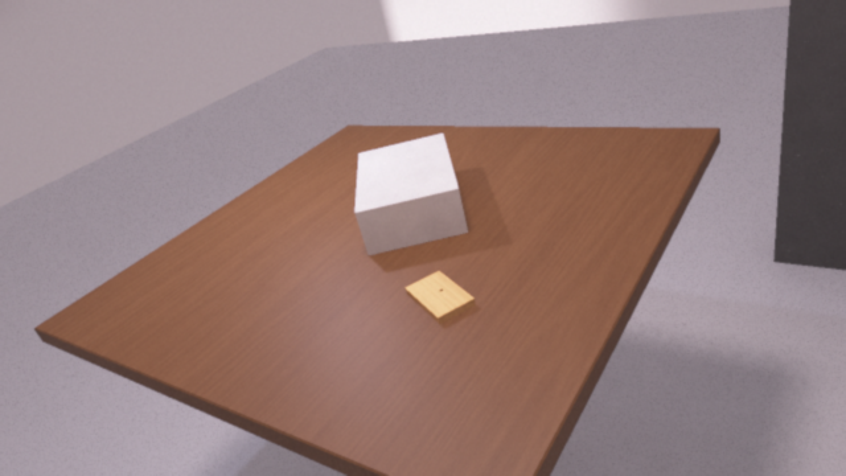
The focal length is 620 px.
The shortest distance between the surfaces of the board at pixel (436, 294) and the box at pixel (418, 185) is 3.9 inches.
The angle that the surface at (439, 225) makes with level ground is 90 deg.
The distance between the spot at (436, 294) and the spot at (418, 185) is 8.0 inches.
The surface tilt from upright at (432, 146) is 90 deg.
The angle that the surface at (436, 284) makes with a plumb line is 90 deg.
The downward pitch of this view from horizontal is 29 deg.
